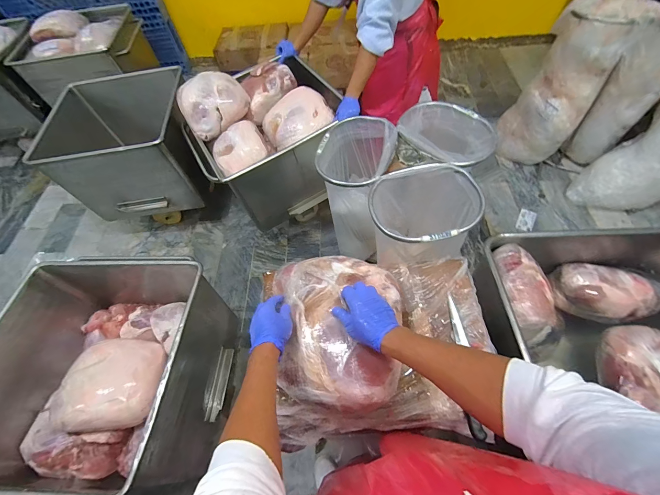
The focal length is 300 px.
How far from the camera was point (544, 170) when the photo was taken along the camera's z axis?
1.86 meters

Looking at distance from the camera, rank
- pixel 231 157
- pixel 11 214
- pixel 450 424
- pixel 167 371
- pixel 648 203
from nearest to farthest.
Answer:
pixel 450 424 < pixel 167 371 < pixel 231 157 < pixel 648 203 < pixel 11 214

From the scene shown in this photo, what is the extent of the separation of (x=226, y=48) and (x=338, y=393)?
8.174 feet

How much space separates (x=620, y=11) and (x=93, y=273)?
249.5 centimetres

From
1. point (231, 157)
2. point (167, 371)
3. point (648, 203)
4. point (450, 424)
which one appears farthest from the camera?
point (648, 203)

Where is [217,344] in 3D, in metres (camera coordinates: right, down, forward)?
(-0.437, 0.377, 1.168)

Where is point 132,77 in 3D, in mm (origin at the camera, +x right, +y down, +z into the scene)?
(-1118, -961, 1691)

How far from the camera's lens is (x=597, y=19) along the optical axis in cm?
126.7

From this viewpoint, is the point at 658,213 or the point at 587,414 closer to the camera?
the point at 587,414

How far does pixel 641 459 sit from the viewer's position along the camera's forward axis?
0.23 meters

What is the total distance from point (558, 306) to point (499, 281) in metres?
0.39

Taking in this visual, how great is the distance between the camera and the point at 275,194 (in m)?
1.77

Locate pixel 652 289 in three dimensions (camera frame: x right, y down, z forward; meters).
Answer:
(1.063, 0.139, 0.982)

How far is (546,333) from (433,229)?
1.785 ft

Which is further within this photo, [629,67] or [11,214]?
[11,214]

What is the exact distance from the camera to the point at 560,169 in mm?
1857

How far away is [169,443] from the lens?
2.840 ft

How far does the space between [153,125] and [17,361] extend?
144.6 centimetres

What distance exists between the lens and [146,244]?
5.852ft

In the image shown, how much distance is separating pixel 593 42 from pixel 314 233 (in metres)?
1.61

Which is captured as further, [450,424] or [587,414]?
[450,424]

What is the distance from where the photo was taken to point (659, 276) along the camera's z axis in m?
1.04

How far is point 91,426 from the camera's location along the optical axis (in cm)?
93.4
